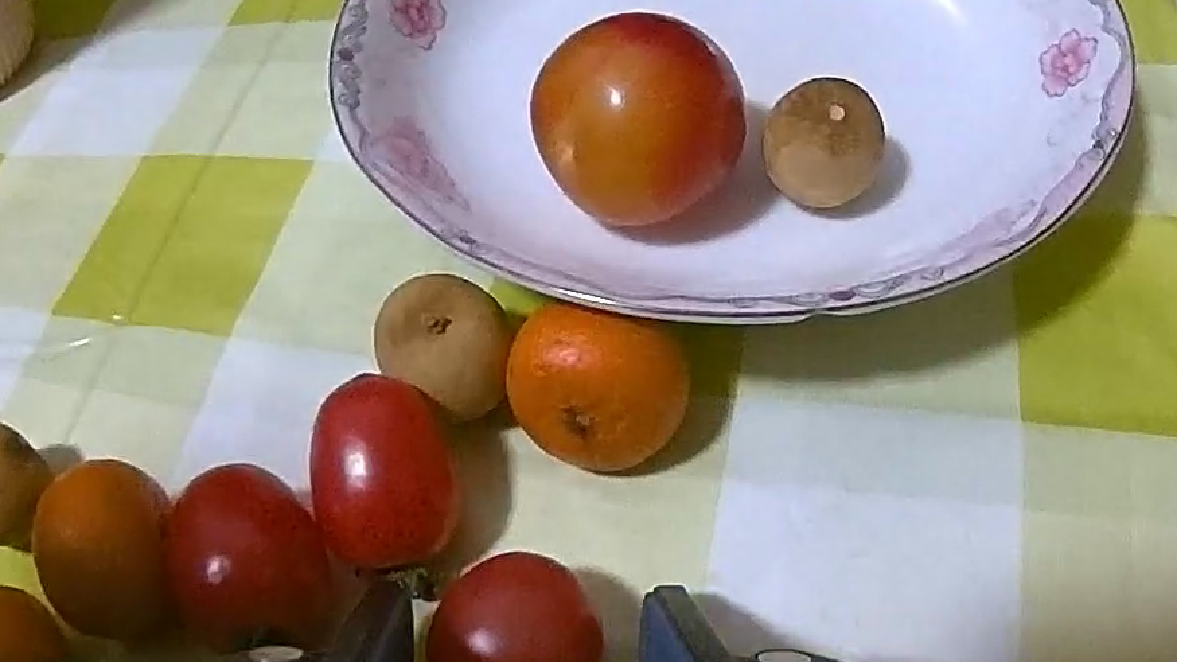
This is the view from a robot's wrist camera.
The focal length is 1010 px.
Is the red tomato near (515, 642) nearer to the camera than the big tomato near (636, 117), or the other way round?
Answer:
the red tomato
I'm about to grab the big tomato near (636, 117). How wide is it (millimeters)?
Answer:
About 43 mm.
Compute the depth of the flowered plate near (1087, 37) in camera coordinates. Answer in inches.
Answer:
The camera is 7.6 in from the flowered plate near (1087, 37).
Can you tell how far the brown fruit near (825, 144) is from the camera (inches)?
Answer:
Around 7.5 in.
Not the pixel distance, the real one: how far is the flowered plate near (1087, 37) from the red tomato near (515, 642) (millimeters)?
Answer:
Looks like 181 mm.
